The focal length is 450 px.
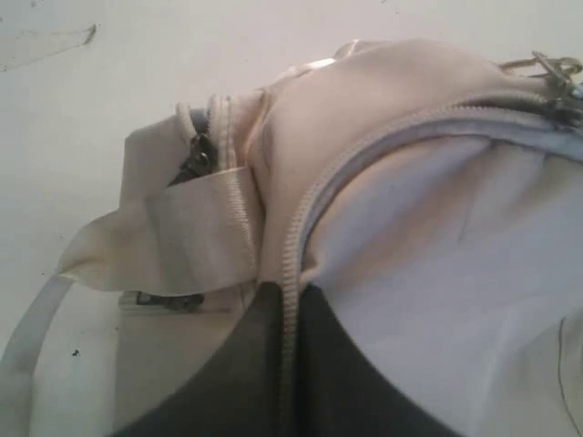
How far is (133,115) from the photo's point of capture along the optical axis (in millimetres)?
296

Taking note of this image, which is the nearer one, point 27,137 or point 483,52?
point 27,137

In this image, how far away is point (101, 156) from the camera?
0.283m

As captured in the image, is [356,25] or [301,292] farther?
[356,25]

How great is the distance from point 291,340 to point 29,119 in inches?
9.84

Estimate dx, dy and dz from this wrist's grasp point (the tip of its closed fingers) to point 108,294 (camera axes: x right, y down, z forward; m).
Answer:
(-0.104, 0.023, 0.139)

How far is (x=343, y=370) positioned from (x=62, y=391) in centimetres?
22.0

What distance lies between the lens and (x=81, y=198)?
0.893 feet

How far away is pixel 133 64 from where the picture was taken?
0.307 metres

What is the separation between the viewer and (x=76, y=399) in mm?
241

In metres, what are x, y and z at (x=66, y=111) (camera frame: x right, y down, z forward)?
(-0.141, -0.055, 0.286)

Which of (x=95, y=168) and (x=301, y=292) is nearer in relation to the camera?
(x=301, y=292)

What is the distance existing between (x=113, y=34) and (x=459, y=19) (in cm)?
29.2

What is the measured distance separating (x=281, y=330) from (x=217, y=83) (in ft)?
0.829

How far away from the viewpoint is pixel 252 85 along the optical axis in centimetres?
32.7

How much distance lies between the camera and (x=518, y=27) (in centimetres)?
42.0

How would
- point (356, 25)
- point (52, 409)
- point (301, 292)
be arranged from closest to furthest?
1. point (301, 292)
2. point (52, 409)
3. point (356, 25)

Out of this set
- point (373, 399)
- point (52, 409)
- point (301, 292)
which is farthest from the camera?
point (52, 409)

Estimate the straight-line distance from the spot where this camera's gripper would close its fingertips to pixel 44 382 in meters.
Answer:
0.188

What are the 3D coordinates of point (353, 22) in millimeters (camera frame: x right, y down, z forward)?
(52, -145, 371)

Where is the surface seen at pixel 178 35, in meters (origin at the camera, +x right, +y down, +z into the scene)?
(-0.080, -0.117, 0.323)

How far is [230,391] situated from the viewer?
7.0cm

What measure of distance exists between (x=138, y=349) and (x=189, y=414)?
0.206m

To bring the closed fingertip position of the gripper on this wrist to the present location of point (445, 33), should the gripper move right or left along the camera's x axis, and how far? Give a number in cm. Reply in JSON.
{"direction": "right", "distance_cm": 13.6}

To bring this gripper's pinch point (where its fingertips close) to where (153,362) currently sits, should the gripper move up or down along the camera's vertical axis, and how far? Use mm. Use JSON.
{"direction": "down", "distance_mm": 58}

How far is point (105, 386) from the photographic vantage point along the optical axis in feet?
0.806

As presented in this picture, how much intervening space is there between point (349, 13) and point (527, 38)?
17.8 centimetres
